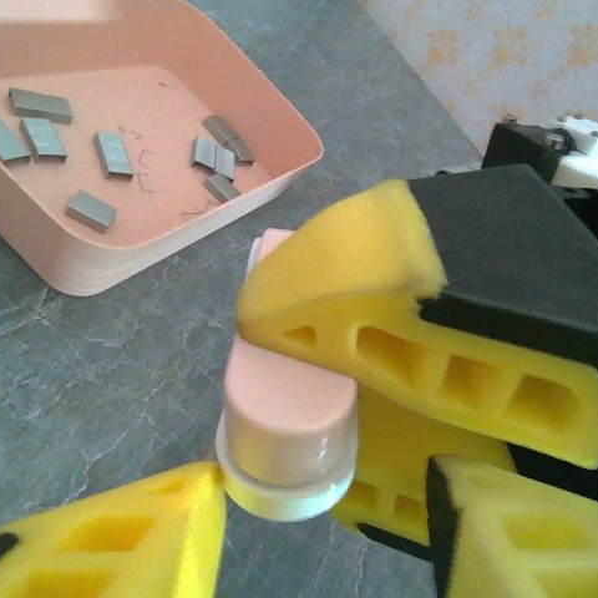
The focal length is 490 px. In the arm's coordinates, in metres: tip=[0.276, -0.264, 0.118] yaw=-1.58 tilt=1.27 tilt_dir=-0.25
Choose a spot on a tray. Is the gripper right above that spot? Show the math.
Tray: pixel (116, 268)
Where the gripper would land: (327, 481)
Gap right in the picture ≈ -0.043 m
Gap up in the picture ≈ 0.097 m
Picture right, in the arm's axes = (cos(yaw), sin(yaw)) = (cos(-1.58), sin(-1.58)) = (-0.009, -1.000)
Picture up, in the arm's axes = (-sin(yaw), cos(yaw)) = (1.000, -0.009)
Move = gap right × picture right + gap up × picture up = -0.043 × (-0.009, -1.000) + 0.097 × (1.000, -0.009) = (0.097, 0.042) m
Target = tip + move = (0.276, -0.264) + (0.097, 0.042) = (0.373, -0.222) m
Length of the move = √(0.097² + 0.042²) = 0.106 m
Lined up (within 0.02 m)? 0.106 ≥ 0.02, so no
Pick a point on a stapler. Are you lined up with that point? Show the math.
Stapler: pixel (290, 424)
Where the gripper would land: (327, 481)
Gap right in the picture ≈ -0.020 m
Gap up in the picture ≈ -0.001 m
Picture right, in the arm's axes = (cos(yaw), sin(yaw)) = (cos(-1.58), sin(-1.58)) = (-0.009, -1.000)
Picture up, in the arm's axes = (-sin(yaw), cos(yaw)) = (1.000, -0.009)
Move = gap right × picture right + gap up × picture up = -0.020 × (-0.009, -1.000) + (-0.001) × (1.000, -0.009) = (-0.001, 0.020) m
Target = tip + move = (0.276, -0.264) + (-0.001, 0.020) = (0.275, -0.244) m
Length of the move = √((-0.001)² + 0.020²) = 0.02002 m
Lined up (within 0.02 m)? 0.02002 ≥ 0.02, so no
